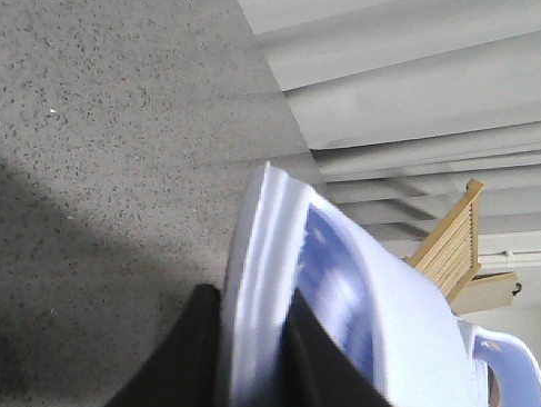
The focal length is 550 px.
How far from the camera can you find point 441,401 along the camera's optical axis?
14.9 cm

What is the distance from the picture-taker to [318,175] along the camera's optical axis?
0.992m

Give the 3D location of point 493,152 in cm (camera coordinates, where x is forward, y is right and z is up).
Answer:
(96.3, 38.4, 8.8)

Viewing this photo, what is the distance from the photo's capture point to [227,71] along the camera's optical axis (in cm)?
58.0

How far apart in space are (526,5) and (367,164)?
0.420 m

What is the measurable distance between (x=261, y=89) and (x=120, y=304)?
41.2 centimetres

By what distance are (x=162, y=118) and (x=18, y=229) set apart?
0.182 m

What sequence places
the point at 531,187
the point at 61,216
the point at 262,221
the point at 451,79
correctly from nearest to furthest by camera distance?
the point at 262,221, the point at 61,216, the point at 451,79, the point at 531,187

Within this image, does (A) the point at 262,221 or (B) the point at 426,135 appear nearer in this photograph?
(A) the point at 262,221

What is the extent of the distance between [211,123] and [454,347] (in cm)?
39.6

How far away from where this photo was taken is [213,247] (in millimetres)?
513

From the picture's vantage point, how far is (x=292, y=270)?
0.330 ft

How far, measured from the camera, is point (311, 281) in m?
0.156

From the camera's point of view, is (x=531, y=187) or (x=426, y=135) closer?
(x=426, y=135)

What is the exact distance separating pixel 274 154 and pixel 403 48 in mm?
215

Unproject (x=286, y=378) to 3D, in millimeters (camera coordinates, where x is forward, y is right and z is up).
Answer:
(93, 2, -29)

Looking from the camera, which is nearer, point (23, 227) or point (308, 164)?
point (23, 227)

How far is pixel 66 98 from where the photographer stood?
1.039 ft

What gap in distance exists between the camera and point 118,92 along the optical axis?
371 millimetres

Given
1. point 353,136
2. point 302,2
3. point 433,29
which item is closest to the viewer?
point 302,2

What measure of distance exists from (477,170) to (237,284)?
3.348ft

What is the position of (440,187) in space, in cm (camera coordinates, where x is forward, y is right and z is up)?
(109.8, 33.4, 3.3)

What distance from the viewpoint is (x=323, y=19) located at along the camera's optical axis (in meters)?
0.666
